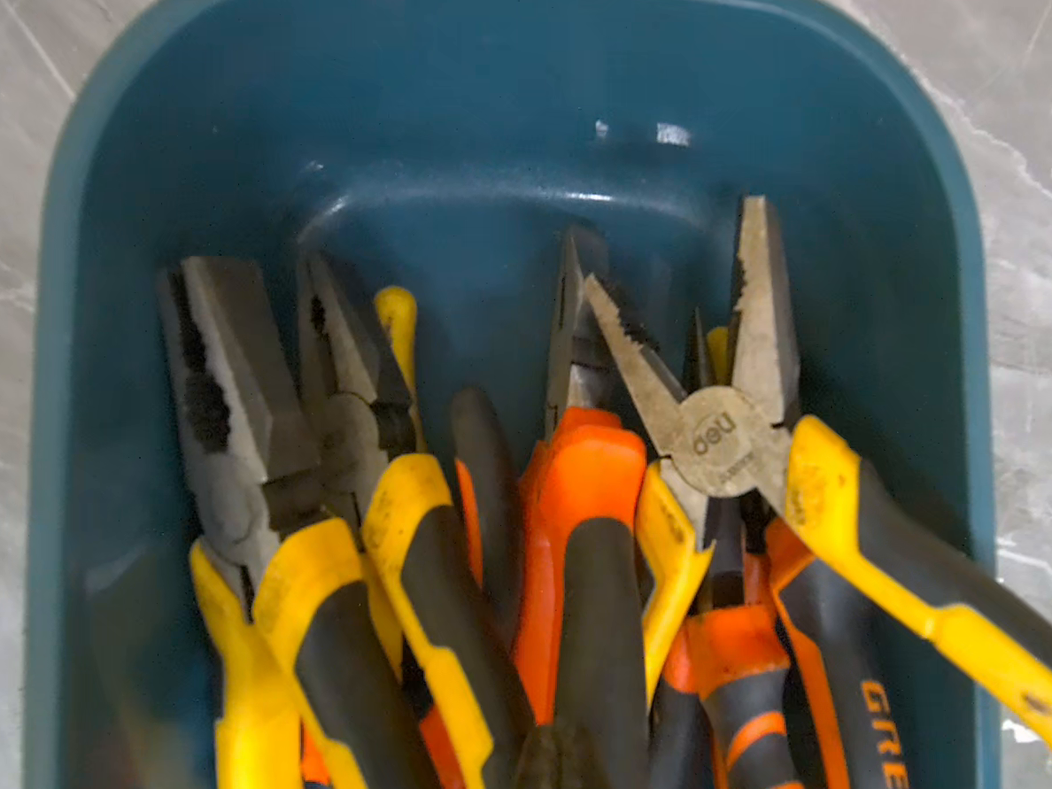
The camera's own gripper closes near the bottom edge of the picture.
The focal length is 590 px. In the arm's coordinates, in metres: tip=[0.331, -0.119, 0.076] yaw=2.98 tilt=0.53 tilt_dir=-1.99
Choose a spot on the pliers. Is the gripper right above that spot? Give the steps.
Pliers: pixel (383, 486)
Where the gripper would land: (536, 704)
Error right in the image ≈ -0.030 m
Error up in the image ≈ 0.040 m
Image right, in the arm's axes = (cos(yaw), sin(yaw)) = (cos(2.98), sin(2.98)) = (-0.987, 0.161)
Image up, in the arm's axes = (-sin(yaw), cos(yaw)) = (-0.161, -0.987)
Move = error right × image right + error up × image up = -0.030 × (-0.987, 0.161) + 0.040 × (-0.161, -0.987) = (0.023, -0.044) m
Target = tip + move = (0.331, -0.119) + (0.023, -0.044) = (0.354, -0.163) m
Length of the move = √(0.023² + (-0.044)²) = 0.050 m
Lined up (within 0.02 m)? 0.050 ≥ 0.02, so no
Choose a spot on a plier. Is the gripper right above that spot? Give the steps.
Plier: pixel (732, 437)
Where the gripper would land: (536, 704)
Error right in the image ≈ 0.037 m
Error up in the image ≈ 0.049 m
Image right, in the arm's axes = (cos(yaw), sin(yaw)) = (cos(2.98), sin(2.98)) = (-0.987, 0.161)
Image up, in the arm's axes = (-sin(yaw), cos(yaw)) = (-0.161, -0.987)
Move = error right × image right + error up × image up = 0.037 × (-0.987, 0.161) + 0.049 × (-0.161, -0.987) = (-0.044, -0.042) m
Target = tip + move = (0.331, -0.119) + (-0.044, -0.042) = (0.287, -0.161) m
Length of the move = √((-0.044)² + (-0.042)²) = 0.061 m
Lined up (within 0.02 m)? 0.061 ≥ 0.02, so no
